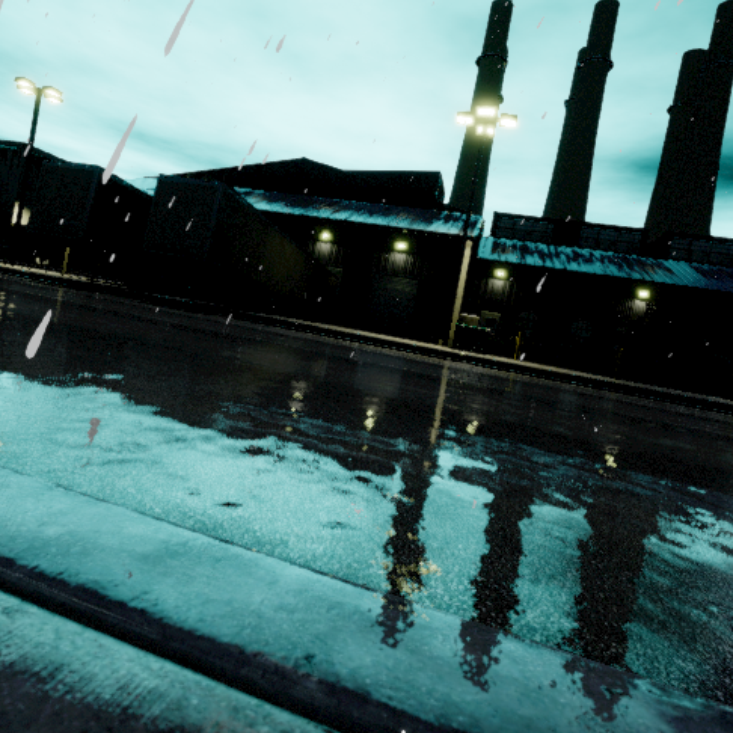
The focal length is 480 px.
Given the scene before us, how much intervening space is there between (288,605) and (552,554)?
1.54m

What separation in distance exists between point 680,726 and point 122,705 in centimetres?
81

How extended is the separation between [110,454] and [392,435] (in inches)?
79.0

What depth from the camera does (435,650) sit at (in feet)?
2.76

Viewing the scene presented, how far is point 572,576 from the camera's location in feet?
6.26

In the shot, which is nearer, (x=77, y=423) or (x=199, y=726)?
(x=199, y=726)

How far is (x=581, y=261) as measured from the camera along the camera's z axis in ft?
98.4

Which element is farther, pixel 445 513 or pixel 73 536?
pixel 445 513

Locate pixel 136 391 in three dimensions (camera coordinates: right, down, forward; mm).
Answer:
(-1683, 170, 3476)

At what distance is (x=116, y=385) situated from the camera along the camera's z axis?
3545mm

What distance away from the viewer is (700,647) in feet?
5.25

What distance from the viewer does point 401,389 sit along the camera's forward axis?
6340 mm

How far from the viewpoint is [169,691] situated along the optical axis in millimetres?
679

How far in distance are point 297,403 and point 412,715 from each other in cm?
353

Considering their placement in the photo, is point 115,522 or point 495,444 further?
point 495,444

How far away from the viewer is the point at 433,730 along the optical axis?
0.68m

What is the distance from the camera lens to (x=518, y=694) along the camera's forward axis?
0.78m

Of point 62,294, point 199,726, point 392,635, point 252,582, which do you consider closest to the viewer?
point 199,726

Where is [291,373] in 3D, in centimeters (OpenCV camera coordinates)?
(-93, 6, 595)

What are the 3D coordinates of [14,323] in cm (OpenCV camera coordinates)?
(-434, -54, 573)

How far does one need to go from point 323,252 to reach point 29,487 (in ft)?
102

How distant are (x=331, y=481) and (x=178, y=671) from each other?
1697 mm

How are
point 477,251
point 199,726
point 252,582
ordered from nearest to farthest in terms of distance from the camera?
point 199,726, point 252,582, point 477,251
